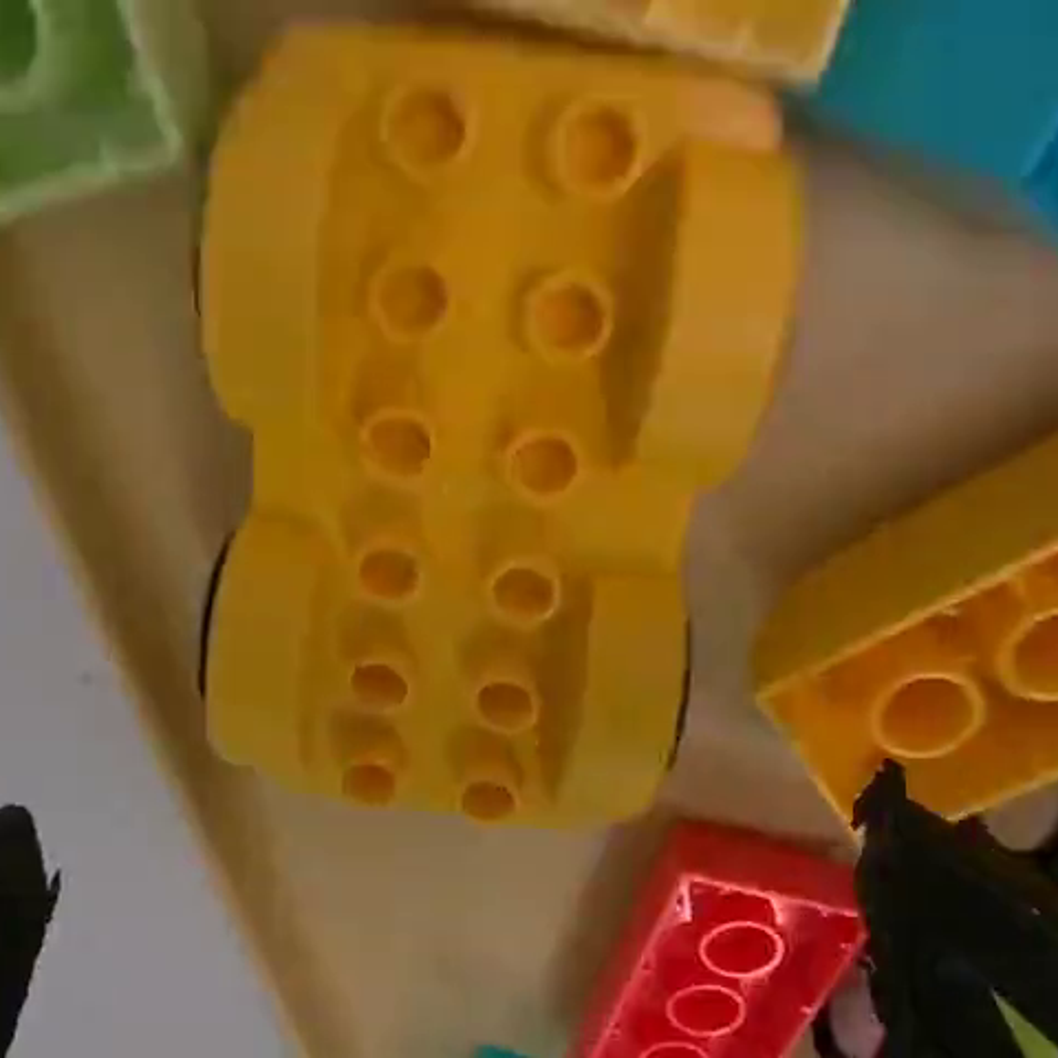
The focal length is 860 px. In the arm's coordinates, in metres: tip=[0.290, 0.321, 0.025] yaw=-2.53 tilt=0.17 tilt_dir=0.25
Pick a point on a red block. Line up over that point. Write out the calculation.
Red block: at (746, 931)
Spot straight below the gripper: (476, 741)
Error right in the image ≈ 0.042 m
Error up in the image ≈ -0.043 m
Image right, in the arm's axes = (cos(yaw), sin(yaw)) = (cos(-2.53), sin(-2.53)) = (-0.819, -0.574)
Image up, in the arm's axes = (-sin(yaw), cos(yaw)) = (0.574, -0.819)
Move = error right × image right + error up × image up = 0.042 × (-0.819, -0.574) + (-0.043) × (0.574, -0.819) = (-0.059, 0.011) m
New position = tip + move = (0.290, 0.321) + (-0.059, 0.011) = (0.231, 0.332) m
Distance to move = √((-0.059)² + 0.011²) = 0.060 m
Lined up already (within 0.02 m)? 0.060 ≥ 0.02, so no
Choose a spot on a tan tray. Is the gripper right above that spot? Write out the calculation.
Tan tray: at (408, 935)
Spot straight below the gripper: (476, 741)
Error right in the image ≈ -0.017 m
Error up in the image ≈ -0.068 m
Image right, in the arm's axes = (cos(yaw), sin(yaw)) = (cos(-2.53), sin(-2.53)) = (-0.819, -0.574)
Image up, in the arm's axes = (-sin(yaw), cos(yaw)) = (0.574, -0.819)
Move = error right × image right + error up × image up = -0.017 × (-0.819, -0.574) + (-0.068) × (0.574, -0.819) = (-0.025, 0.065) m
New position = tip + move = (0.290, 0.321) + (-0.025, 0.065) = (0.265, 0.386) m
Distance to move = √((-0.025)² + 0.065²) = 0.070 m
Lined up (within 0.02 m)? 0.070 ≥ 0.02, so no
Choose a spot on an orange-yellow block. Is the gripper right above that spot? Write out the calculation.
Orange-yellow block: at (501, 265)
Spot straight below the gripper: (476, 741)
Error right in the image ≈ 0.002 m
Error up in the image ≈ 0.060 m
Image right, in the arm's axes = (cos(yaw), sin(yaw)) = (cos(-2.53), sin(-2.53)) = (-0.819, -0.574)
Image up, in the arm's axes = (-sin(yaw), cos(yaw)) = (0.574, -0.819)
Move = error right × image right + error up × image up = 0.002 × (-0.819, -0.574) + 0.060 × (0.574, -0.819) = (0.033, -0.050) m
New position = tip + move = (0.290, 0.321) + (0.033, -0.050) = (0.323, 0.271) m
Distance to move = √(0.033² + (-0.050)²) = 0.060 m
Lined up (within 0.02 m)? 0.060 ≥ 0.02, so no
